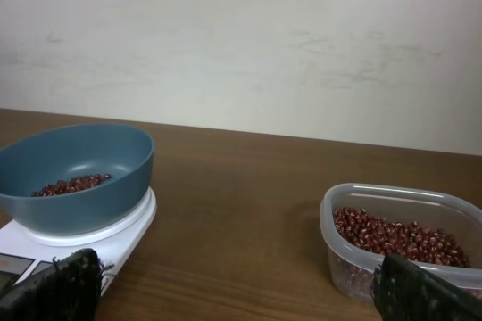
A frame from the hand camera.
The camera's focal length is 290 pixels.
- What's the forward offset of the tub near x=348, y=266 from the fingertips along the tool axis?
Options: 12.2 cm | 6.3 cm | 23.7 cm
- 12.2 cm
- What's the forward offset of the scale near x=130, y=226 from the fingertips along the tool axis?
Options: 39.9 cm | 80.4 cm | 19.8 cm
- 19.8 cm
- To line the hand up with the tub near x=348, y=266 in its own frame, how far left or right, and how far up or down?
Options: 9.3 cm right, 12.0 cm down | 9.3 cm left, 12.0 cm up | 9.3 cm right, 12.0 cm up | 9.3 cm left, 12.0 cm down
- 9.3 cm right, 12.0 cm down
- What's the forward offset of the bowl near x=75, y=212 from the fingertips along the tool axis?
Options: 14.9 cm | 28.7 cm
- 14.9 cm
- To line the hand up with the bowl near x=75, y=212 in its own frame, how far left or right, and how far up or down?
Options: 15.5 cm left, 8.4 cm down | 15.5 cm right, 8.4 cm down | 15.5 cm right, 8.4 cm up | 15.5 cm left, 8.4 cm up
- 15.5 cm left, 8.4 cm down
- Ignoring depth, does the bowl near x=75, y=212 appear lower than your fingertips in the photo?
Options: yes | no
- no
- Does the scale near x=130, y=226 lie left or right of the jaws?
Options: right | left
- left
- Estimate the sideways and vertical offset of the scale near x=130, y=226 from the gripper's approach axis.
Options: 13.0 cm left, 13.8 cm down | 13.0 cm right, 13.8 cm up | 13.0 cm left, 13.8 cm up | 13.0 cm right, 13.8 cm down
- 13.0 cm left, 13.8 cm down
